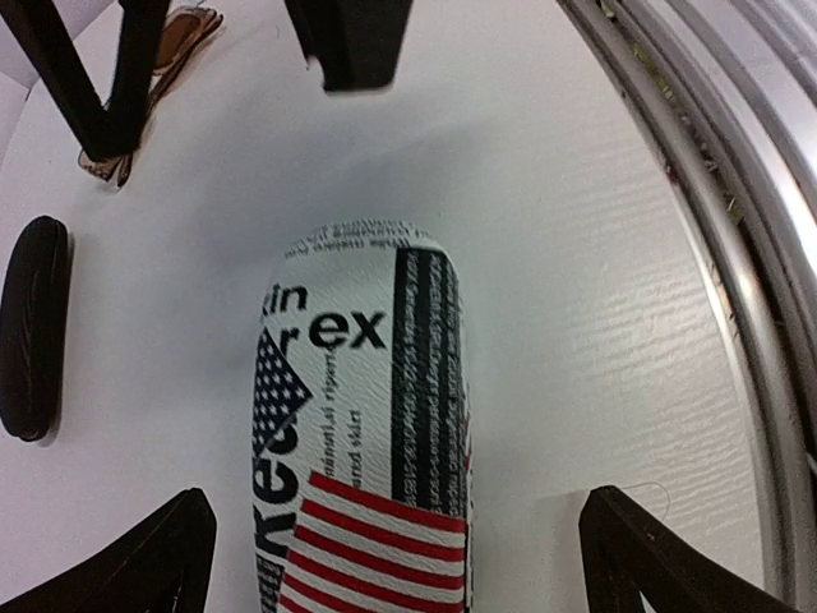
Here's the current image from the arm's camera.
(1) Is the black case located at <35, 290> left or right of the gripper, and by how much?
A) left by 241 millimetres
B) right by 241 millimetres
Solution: A) left by 241 millimetres
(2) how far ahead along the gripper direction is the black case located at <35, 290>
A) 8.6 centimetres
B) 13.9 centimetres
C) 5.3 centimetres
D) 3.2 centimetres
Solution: B) 13.9 centimetres
